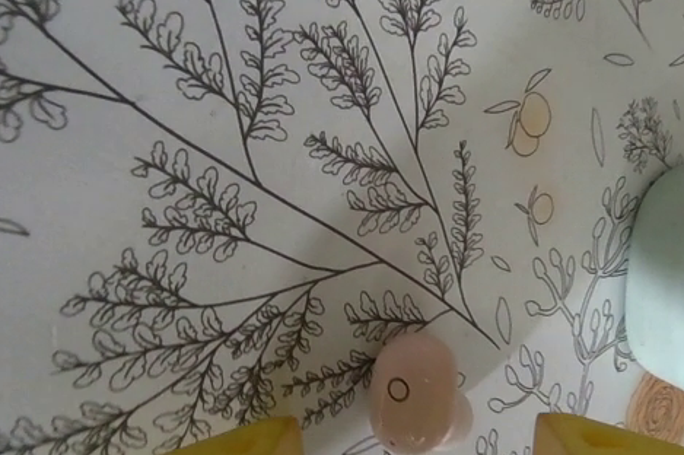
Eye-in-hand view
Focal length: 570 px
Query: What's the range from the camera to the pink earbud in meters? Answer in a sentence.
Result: Looking through the camera, the pink earbud is about 0.099 m away.
